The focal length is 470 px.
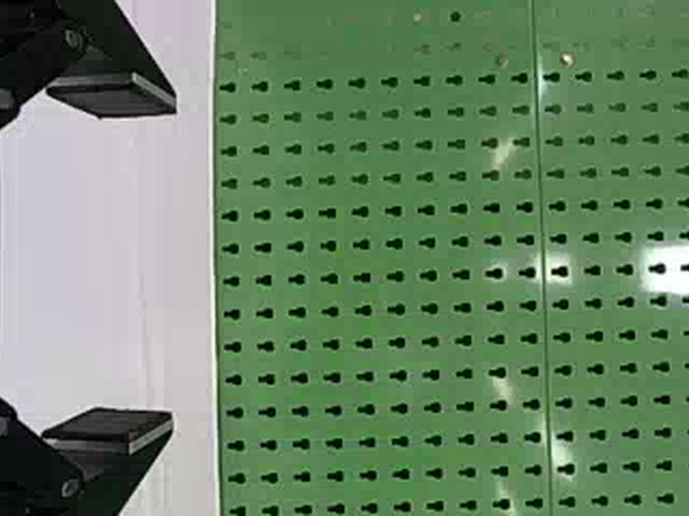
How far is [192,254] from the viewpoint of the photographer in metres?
0.672

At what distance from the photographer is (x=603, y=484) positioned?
59.5 centimetres

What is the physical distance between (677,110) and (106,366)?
0.872m

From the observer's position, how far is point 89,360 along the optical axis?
2.168ft

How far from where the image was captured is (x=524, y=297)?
2.037 feet

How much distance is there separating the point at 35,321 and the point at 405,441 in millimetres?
530

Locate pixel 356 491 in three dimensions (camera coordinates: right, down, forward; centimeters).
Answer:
(1.7, 31.9, 63.1)

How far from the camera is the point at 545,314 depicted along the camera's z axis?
2.024 feet

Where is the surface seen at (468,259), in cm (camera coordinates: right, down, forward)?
(17.3, 0.1, 63.2)

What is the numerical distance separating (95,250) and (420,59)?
1.721 ft

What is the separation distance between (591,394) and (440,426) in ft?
0.692

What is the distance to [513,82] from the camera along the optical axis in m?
0.640

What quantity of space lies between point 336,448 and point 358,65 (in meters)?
0.538

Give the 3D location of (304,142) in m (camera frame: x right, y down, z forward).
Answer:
(-0.054, -0.163, 0.665)

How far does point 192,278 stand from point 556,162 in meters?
0.535

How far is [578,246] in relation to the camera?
0.618 meters

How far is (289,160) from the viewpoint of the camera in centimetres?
66.6

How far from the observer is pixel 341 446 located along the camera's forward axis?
63.8cm
